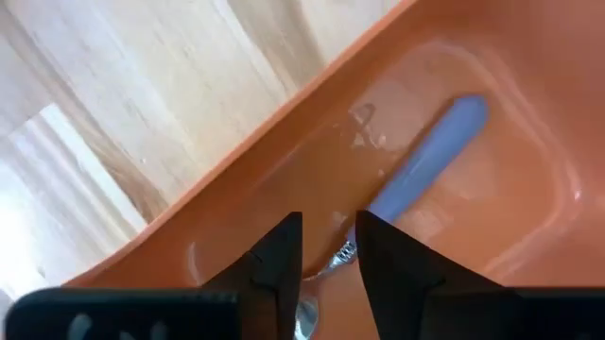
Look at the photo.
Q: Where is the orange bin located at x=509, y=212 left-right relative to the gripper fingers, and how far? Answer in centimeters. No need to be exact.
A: 9 centimetres to the right
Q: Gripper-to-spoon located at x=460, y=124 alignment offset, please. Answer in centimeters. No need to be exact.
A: 6 centimetres to the right, 3 centimetres up
